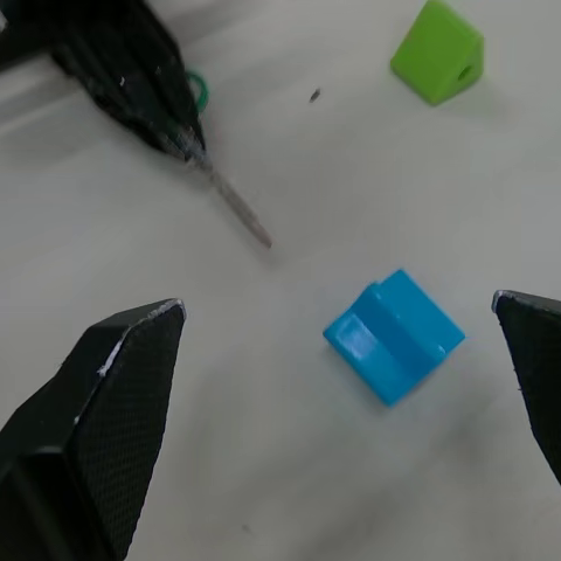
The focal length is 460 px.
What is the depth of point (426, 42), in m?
0.19
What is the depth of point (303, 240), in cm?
16.2
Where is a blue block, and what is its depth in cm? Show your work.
Location: (394, 336)
Edges: (358, 297), (428, 373)
Size in the image = √((428 - 358)² + (373 - 297)²) = 103 px
Physical size ≈ 2.9 cm
Depth = focal length · physical size / size in the image = 460 · 2.9 / 103 = 13.0 cm
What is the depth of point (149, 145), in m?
0.17
